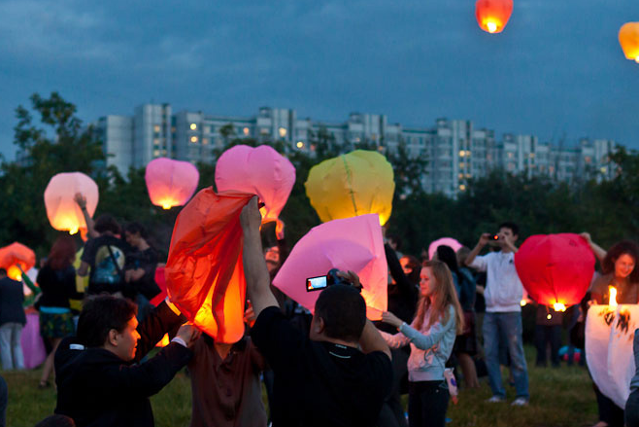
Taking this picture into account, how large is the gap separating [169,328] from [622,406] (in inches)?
179

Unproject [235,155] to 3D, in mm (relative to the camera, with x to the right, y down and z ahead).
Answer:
(-830, -575, 8897)

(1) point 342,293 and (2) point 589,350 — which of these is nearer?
(1) point 342,293

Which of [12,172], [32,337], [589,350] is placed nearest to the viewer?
[589,350]

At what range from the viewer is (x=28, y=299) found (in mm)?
14653

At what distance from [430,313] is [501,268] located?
400 centimetres

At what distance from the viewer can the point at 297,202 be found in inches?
1381

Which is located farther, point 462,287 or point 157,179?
point 157,179

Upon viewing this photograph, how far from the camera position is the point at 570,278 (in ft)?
30.0

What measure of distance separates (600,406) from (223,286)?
20.0ft

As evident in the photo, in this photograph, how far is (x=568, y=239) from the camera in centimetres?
927

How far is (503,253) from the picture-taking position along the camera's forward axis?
10.6 meters

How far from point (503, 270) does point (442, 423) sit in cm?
437

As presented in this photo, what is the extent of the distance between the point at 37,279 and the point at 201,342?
22.3ft

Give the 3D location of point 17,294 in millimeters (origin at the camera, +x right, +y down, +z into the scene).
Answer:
(-4410, 1179, 13072)

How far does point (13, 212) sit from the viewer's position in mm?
29187

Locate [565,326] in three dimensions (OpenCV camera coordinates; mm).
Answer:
(6380, 2923, 23613)

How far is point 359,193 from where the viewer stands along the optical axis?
7930mm

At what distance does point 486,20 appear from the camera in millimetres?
11747

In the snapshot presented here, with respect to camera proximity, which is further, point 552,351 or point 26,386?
point 552,351

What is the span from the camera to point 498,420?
9713 mm

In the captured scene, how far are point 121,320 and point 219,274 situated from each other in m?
0.57

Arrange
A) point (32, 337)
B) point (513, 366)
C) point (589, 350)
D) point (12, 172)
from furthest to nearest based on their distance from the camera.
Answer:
point (12, 172)
point (32, 337)
point (513, 366)
point (589, 350)
